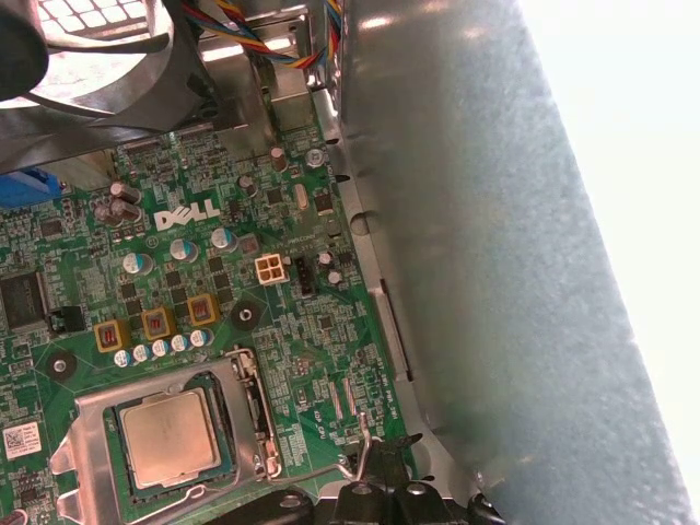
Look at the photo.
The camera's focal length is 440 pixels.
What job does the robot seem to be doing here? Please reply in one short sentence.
It seems to be working on the inside of a desktop computer, near the processor socket.

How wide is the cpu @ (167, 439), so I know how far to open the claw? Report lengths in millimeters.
33 millimetres

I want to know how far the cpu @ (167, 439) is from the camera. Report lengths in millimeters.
162 millimetres

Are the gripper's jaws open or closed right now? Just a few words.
They look closed.

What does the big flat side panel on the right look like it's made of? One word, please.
Metal

